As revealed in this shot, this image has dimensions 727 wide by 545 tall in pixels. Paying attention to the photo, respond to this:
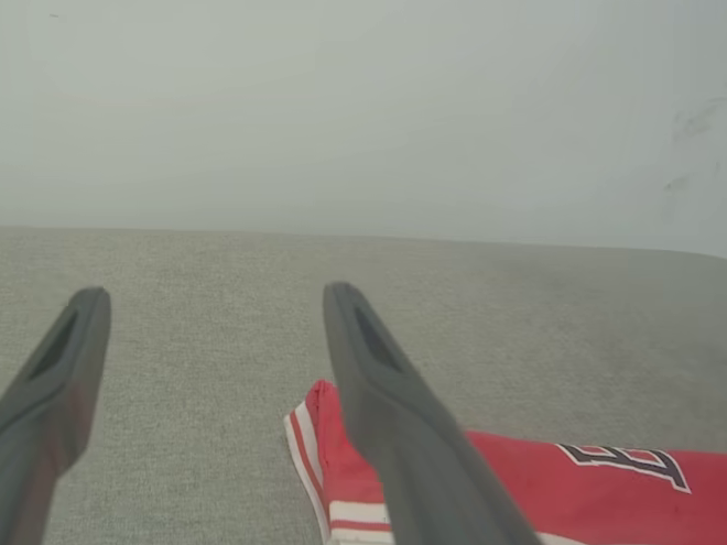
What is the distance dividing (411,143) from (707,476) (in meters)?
0.49

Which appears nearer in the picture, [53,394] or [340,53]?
[53,394]

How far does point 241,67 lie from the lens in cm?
59.3

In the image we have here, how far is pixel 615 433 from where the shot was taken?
1.204ft

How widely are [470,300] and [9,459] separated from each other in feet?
1.42

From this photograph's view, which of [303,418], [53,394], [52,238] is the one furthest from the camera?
[52,238]

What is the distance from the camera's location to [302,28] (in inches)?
23.31

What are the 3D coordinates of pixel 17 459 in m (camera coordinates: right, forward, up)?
(-0.041, 0.058, -0.023)

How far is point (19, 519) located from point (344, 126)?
64.8 centimetres

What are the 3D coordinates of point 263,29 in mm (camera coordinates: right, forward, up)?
(-108, 579, 269)

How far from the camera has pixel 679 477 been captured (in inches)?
12.76

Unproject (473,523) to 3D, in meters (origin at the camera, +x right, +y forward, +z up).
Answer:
(0.012, 0.066, -0.029)

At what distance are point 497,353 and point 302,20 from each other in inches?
16.23

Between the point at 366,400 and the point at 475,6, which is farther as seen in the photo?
the point at 475,6

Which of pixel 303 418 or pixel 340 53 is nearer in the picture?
pixel 303 418

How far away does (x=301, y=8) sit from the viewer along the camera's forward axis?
1.909 feet

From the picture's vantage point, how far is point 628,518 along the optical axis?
29.5 cm

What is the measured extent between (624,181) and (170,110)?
0.64 m

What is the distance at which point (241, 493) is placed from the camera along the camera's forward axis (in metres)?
0.26

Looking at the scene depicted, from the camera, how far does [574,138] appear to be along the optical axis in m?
0.79

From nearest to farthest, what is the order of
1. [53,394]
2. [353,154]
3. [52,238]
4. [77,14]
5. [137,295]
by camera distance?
[53,394], [137,295], [52,238], [77,14], [353,154]

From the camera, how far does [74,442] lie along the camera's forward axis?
0.239 ft
